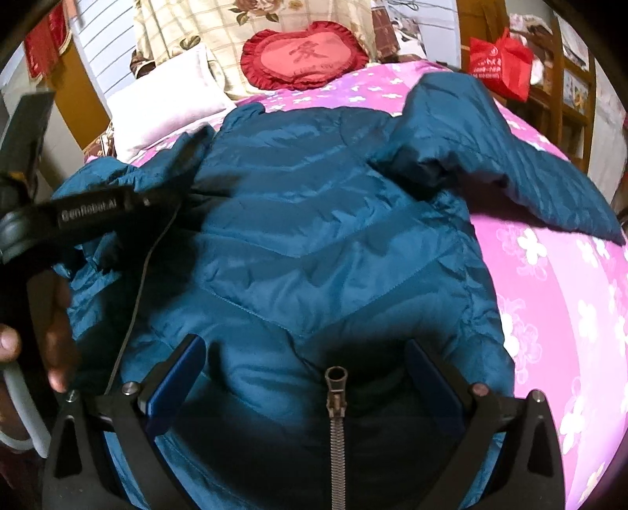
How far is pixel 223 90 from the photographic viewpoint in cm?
61.7

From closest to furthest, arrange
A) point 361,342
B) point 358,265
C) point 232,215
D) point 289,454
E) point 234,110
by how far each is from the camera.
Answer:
point 289,454
point 361,342
point 358,265
point 232,215
point 234,110

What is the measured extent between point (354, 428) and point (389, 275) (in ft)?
0.282

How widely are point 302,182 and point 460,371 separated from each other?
7.56 inches

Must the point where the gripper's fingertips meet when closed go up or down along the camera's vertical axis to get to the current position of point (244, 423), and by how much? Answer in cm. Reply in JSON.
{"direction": "down", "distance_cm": 4.0}

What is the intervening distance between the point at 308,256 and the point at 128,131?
790mm

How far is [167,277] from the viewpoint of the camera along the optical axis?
0.565 ft

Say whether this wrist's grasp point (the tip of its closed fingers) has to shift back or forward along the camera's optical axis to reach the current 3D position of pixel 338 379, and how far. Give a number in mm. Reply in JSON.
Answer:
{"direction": "back", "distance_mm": 22}

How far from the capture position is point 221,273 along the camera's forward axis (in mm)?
157

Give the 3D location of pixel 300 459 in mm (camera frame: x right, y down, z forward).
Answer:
(-1, 89, 86)

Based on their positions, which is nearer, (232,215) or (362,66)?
(232,215)

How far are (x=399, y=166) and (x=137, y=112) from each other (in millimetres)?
812

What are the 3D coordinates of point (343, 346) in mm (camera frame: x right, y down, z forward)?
(21, 40, 117)

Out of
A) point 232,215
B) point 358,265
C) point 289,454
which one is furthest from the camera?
point 232,215

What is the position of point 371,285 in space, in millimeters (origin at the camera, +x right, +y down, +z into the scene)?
(39, 10, 133)

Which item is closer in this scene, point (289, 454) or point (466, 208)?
point (289, 454)

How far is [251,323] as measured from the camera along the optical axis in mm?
133

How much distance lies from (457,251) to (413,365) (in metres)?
0.081

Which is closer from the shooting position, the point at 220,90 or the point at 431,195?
the point at 431,195

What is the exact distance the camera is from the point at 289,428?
0.317ft

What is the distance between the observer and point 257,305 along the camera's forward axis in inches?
5.51

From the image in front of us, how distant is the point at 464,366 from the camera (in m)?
0.092

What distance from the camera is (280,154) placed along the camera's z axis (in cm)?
25.7

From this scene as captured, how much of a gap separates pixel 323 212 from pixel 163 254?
0.481 feet

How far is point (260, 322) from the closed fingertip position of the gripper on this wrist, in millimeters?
26

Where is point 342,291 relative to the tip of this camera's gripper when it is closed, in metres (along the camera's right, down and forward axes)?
(0.021, -0.023, 0.005)

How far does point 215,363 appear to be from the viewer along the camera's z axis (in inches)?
4.70
